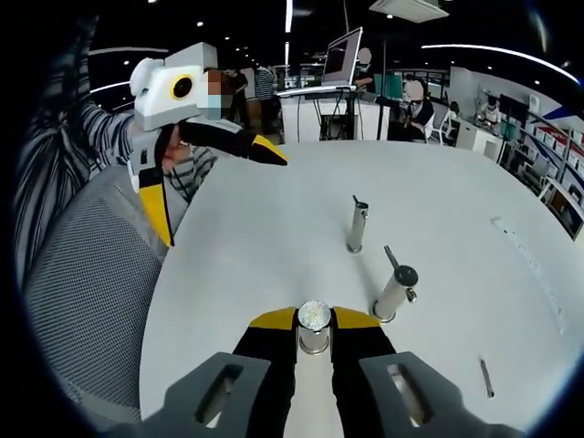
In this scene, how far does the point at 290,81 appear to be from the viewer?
359.0 centimetres

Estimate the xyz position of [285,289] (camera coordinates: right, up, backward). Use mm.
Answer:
(-19, -68, -190)

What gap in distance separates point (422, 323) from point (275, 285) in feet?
0.517

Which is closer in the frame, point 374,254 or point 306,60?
point 374,254

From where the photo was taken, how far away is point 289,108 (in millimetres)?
1780

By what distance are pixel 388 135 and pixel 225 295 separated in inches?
95.46

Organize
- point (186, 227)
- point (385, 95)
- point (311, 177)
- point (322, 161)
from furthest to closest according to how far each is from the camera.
point (385, 95)
point (322, 161)
point (311, 177)
point (186, 227)

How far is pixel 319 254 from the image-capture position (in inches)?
8.86

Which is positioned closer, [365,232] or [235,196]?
[365,232]

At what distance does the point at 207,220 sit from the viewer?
28.5 cm

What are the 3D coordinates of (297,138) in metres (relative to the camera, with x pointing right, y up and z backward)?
(-0.076, 0.940, -1.992)

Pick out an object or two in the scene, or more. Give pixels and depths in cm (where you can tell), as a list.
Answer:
- gripped metal pin (314, 318): 10.4 cm
- loose cotter pin (485, 376)

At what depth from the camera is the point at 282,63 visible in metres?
3.384

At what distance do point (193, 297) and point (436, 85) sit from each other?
235.19 inches

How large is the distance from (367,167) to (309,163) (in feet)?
0.429

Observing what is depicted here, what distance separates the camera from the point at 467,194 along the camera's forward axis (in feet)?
1.045

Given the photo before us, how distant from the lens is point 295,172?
39.5cm

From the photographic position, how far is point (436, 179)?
0.367m
